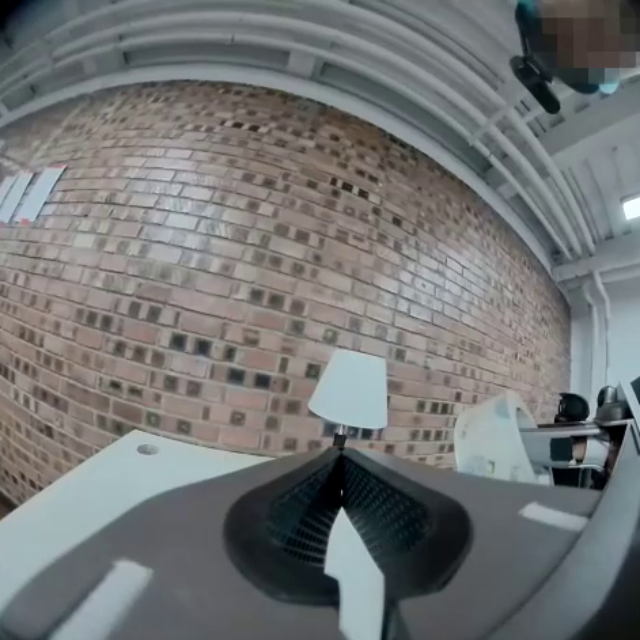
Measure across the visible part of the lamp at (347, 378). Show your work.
True size ≈ 17.4 cm
Endpoints: (347, 351), (347, 427)
Size in pixels = 427 - 351 = 76 px
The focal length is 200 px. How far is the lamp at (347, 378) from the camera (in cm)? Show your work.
Depth = focal length × true size / size in pixels = 200 × 17.4 / 76 = 45.8 cm
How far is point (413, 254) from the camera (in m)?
0.778
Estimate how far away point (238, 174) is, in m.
0.553
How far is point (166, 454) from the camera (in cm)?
39.2
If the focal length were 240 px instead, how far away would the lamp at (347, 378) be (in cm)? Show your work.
Depth = focal length × true size / size in pixels = 240 × 17.4 / 76 = 54.9 cm
